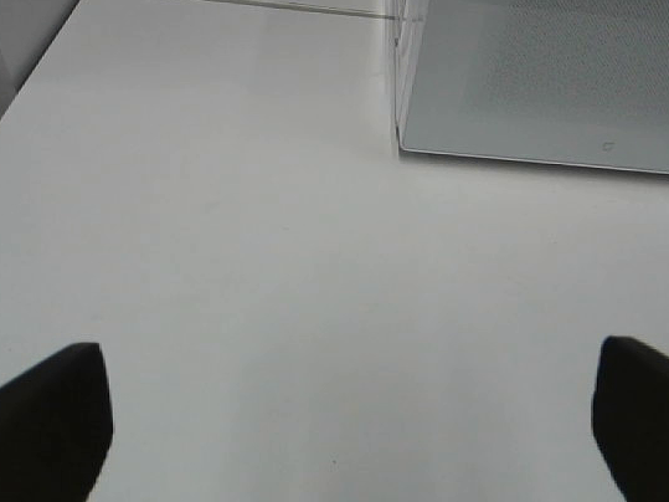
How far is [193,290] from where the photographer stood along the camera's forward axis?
16.54 inches

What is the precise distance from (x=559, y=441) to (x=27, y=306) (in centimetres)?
33.9

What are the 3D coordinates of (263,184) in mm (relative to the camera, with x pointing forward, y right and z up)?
(488, -56, 53)

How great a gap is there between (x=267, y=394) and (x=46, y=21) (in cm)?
45.8

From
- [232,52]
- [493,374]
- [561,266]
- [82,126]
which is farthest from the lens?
[232,52]

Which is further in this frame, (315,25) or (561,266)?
(315,25)

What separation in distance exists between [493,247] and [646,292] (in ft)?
0.36

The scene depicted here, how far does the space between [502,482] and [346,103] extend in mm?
348

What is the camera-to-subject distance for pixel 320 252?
0.45 m

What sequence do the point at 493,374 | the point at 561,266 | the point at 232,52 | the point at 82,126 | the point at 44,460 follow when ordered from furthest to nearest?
the point at 232,52
the point at 82,126
the point at 561,266
the point at 493,374
the point at 44,460

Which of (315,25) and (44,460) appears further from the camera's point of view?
(315,25)

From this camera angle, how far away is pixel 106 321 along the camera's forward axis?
0.40 metres

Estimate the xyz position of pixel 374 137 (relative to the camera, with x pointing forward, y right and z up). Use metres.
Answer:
(0.529, 0.035, 0.099)

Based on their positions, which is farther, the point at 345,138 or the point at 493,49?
the point at 345,138

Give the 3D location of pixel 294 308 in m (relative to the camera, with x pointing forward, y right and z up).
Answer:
(0.414, -0.027, -0.039)

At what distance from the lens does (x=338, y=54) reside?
60.5cm

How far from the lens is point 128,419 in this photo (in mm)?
361

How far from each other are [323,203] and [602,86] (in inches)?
8.73

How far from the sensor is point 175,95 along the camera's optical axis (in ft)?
1.83

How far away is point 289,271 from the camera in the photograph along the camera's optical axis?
0.43 metres

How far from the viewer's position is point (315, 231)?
0.46m

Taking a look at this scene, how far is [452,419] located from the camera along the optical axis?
1.205 feet

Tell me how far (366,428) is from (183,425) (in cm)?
10.5
